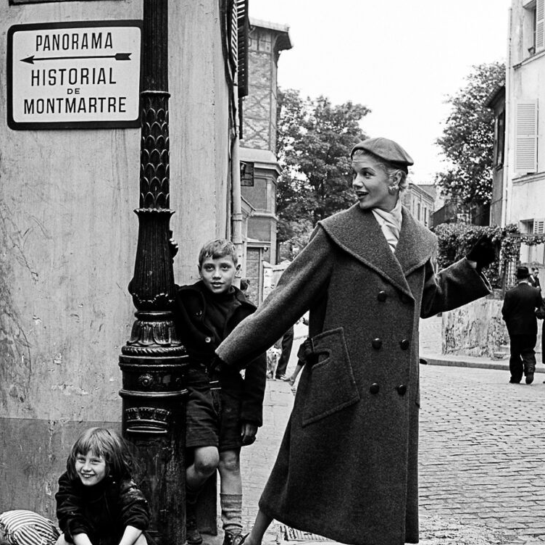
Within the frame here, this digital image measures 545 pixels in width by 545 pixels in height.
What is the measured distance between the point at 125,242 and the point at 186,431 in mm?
1065

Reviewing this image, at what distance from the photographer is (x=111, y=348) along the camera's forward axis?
5426 millimetres

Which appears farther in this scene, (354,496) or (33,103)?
(33,103)

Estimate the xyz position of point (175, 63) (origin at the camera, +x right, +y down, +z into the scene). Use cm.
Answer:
(-49, -105, 541)

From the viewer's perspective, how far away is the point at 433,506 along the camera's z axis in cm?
694

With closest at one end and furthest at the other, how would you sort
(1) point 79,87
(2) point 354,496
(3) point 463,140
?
(2) point 354,496
(1) point 79,87
(3) point 463,140

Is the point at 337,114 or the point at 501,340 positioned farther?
the point at 337,114

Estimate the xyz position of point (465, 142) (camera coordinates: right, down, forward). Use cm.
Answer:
(858, -578, 4753)

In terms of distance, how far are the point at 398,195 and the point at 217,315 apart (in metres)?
1.12

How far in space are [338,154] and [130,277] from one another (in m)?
64.1

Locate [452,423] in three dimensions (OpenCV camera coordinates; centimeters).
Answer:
(192, 161, 1135)

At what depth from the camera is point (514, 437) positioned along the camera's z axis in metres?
10.2

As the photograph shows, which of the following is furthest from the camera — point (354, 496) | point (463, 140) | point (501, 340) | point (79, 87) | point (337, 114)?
point (337, 114)

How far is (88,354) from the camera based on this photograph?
215 inches

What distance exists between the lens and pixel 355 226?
14.4 ft

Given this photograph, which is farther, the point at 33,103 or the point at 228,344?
the point at 33,103

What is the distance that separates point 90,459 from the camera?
14.5 ft

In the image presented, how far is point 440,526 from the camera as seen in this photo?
6.29 meters

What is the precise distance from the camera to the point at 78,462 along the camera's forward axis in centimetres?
445

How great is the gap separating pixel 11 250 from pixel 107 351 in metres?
0.73

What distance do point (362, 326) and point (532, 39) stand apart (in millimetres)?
28827

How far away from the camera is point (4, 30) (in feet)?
18.1

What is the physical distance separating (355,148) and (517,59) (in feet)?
95.0
